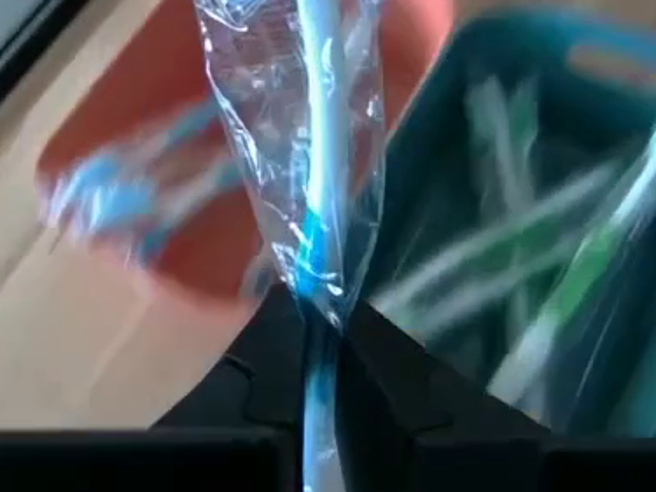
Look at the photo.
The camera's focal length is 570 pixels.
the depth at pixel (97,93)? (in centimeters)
Pixel (97,93) appears at a camera distance of 27.3 cm.
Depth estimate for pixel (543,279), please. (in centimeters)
The distance from the camera to pixel (543,279) is 27.3 cm.
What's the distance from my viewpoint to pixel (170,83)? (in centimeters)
The camera is separated from pixel (170,83) by 31.2 cm.
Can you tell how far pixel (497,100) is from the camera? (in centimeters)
The distance from the camera to pixel (497,100) comes out to 29.5 cm.
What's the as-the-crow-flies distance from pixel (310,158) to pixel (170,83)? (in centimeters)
Measured in 3D, the distance from pixel (310,158) to pixel (170,83) is 24.9 cm.
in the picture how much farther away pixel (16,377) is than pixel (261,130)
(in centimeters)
Behind pixel (261,130), at a greater camera distance, sits pixel (16,377), by 20.7 cm.
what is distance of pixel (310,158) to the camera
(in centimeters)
The camera depth at pixel (310,158) is 9.3 cm.
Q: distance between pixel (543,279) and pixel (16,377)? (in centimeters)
The real-world distance between pixel (543,279) and pixel (16,377) is approximately 28.1 cm.
